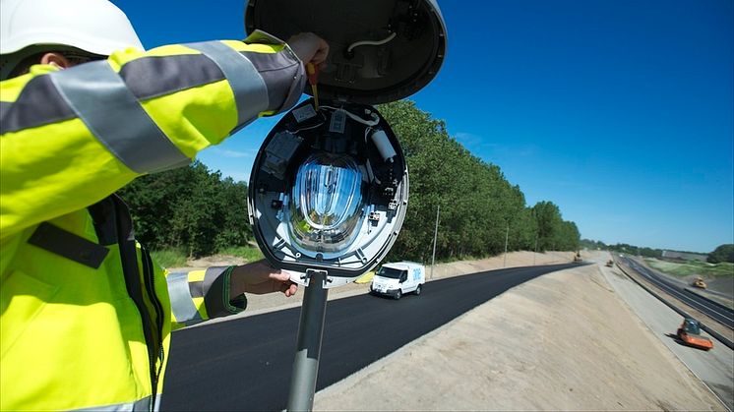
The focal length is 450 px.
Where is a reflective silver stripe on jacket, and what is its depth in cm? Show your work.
Pixel: (116, 117)
Edge pixels: (63, 70), (168, 168)
Size in the image = √((168 − 63)² + (168 − 70)²) = 144 px
True size ≈ 22.3 cm
Distance from the camera = focal length × true size ÷ size in the image = 450 × 22.3 ÷ 144 = 69.7 cm
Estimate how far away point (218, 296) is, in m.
0.874
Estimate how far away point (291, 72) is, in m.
0.744
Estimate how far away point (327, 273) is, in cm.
81.7
